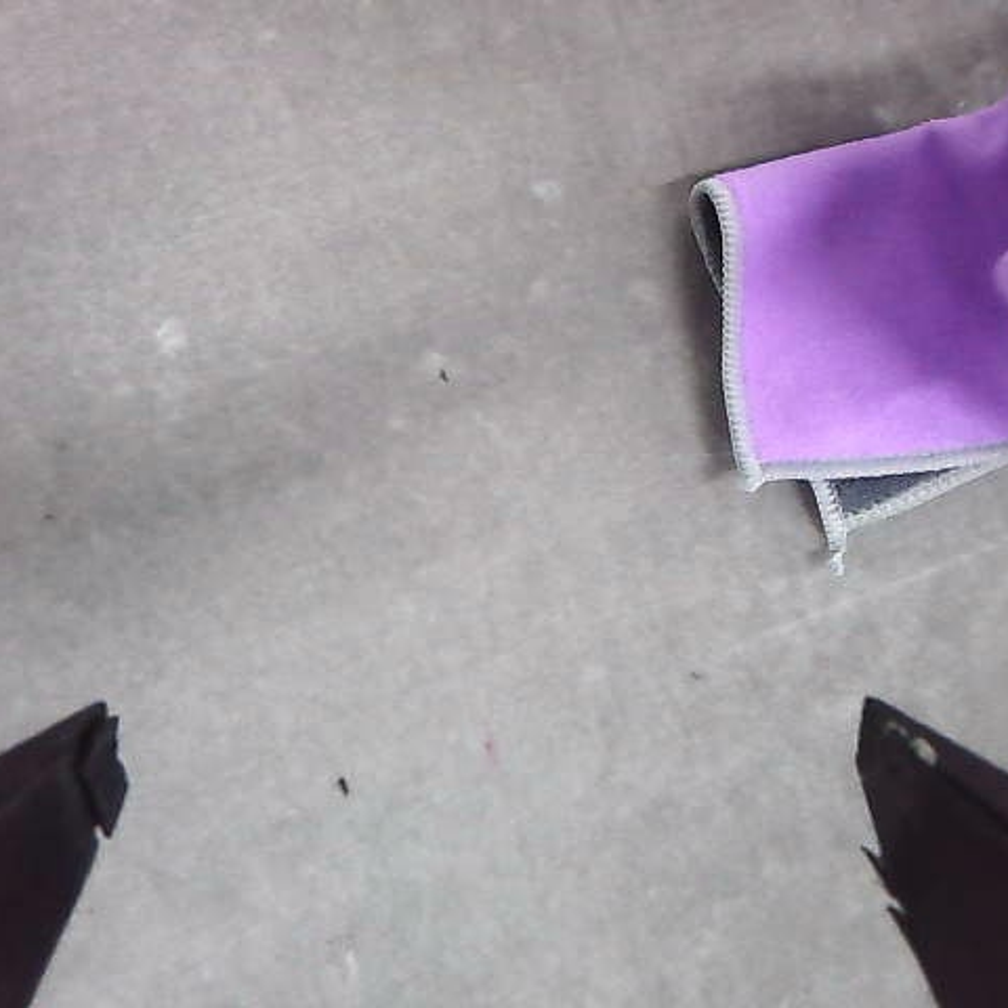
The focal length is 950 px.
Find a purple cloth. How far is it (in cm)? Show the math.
Pixel: (891, 263)
Opposite edges: (915, 127), (970, 462)
Size in the image = sqrt((970 - 915)^2 + (462 - 127)^2) = 339 px
True size: about 11.0 cm
Distance from the camera = focal length * true size / size in the image = 950 * 11.0 / 339 = 30.8 cm
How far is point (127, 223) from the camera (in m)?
0.281
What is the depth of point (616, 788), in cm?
29.2
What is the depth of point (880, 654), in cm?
31.5
